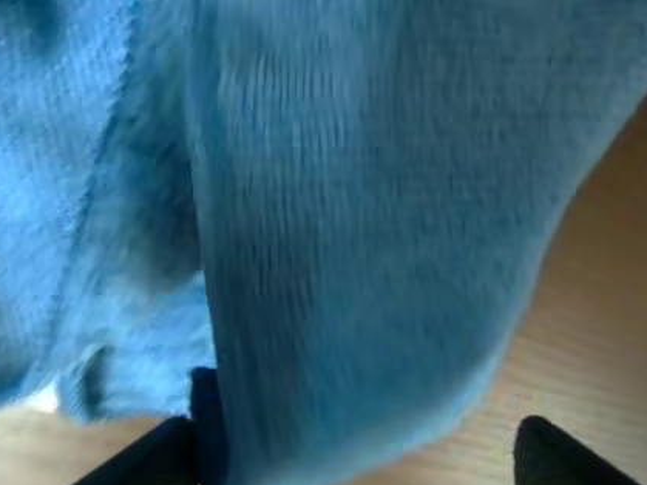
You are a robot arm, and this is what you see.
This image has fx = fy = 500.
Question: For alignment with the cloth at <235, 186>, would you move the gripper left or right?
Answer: left

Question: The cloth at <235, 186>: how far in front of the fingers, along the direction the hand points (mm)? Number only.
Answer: 29

